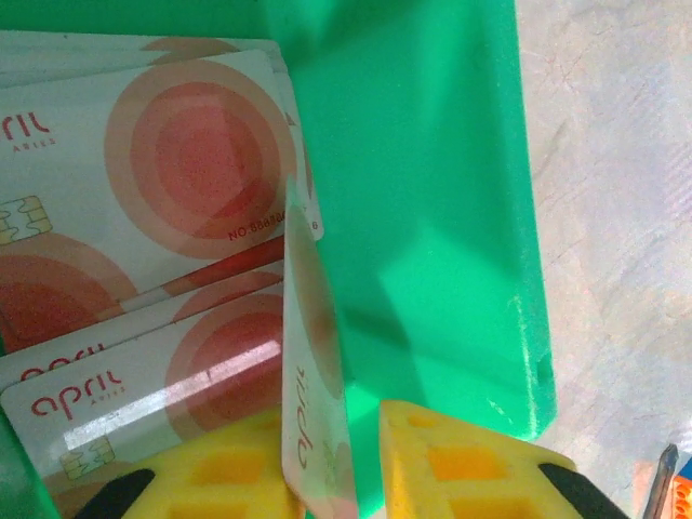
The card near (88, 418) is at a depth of 108 mm.
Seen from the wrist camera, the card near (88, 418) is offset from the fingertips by 65 mm to the left.
